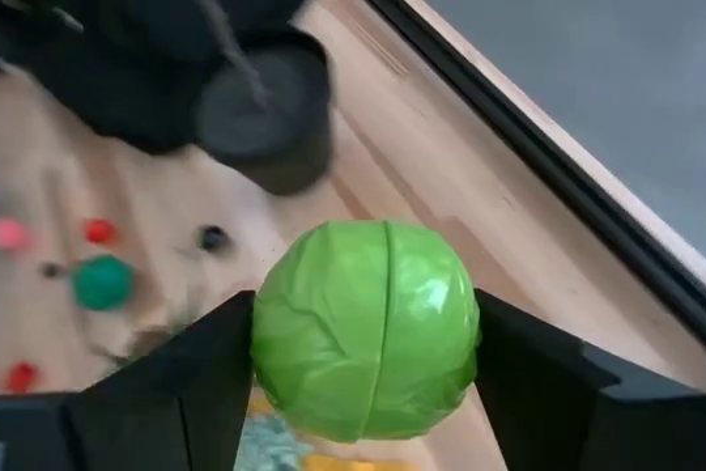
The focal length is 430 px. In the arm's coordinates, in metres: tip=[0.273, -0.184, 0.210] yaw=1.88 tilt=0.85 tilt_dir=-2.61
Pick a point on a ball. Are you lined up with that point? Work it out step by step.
Ball: pixel (277, 353)
Where the gripper would land, going straight down: (364, 308)
Error right in the picture ≈ -0.016 m
Error up in the picture ≈ -0.015 m
Picture right, in the arm's axes = (cos(yaw), sin(yaw)) = (cos(1.88), sin(1.88)) = (-0.304, 0.953)
Picture up, in the arm's axes = (-sin(yaw), cos(yaw)) = (-0.953, -0.304)
Move = error right × picture right + error up × picture up = -0.016 × (-0.304, 0.953) + (-0.015) × (-0.953, -0.304) = (0.019, -0.011) m
Goal = tip + move = (0.273, -0.184) + (0.019, -0.011) = (0.292, -0.195) m
Distance to move = √(0.019² + (-0.011)²) = 0.022 m
Lined up (within 0.02 m)? 0.022 ≥ 0.02, so no
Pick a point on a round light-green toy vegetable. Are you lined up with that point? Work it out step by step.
Round light-green toy vegetable: pixel (365, 326)
Where the gripper would land, going straight down: (364, 308)
Error right in the picture ≈ 0.004 m
Error up in the picture ≈ -0.011 m
Picture right, in the arm's axes = (cos(yaw), sin(yaw)) = (cos(1.88), sin(1.88)) = (-0.304, 0.953)
Picture up, in the arm's axes = (-sin(yaw), cos(yaw)) = (-0.953, -0.304)
Move = error right × picture right + error up × picture up = 0.004 × (-0.304, 0.953) + (-0.011) × (-0.953, -0.304) = (0.009, 0.007) m
Goal = tip + move = (0.273, -0.184) + (0.009, 0.007) = (0.282, -0.177) m
Distance to move = √(0.009² + 0.007²) = 0.011 m
Lined up (within 0.02 m)? 0.011 < 0.02, so yes
